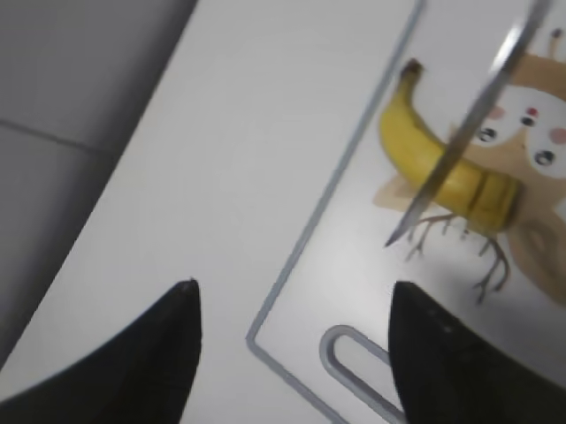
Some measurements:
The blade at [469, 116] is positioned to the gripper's right.
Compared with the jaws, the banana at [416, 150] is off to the right.
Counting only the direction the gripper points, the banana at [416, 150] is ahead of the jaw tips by 183 mm.
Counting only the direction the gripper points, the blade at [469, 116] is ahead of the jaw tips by 211 mm.
